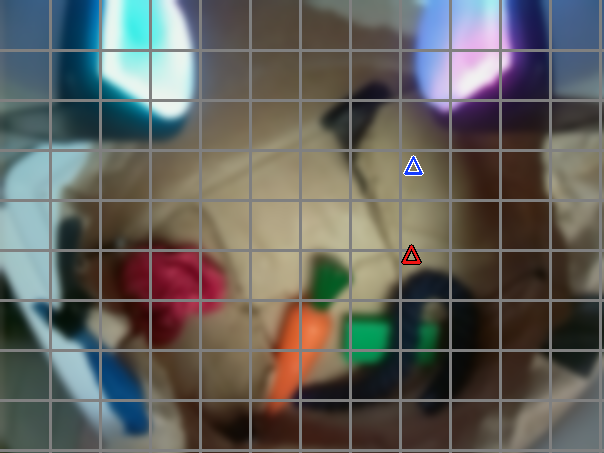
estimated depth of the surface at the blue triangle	8.2 inches
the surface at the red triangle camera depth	8.4 inches
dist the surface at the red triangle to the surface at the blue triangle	2.4 inches
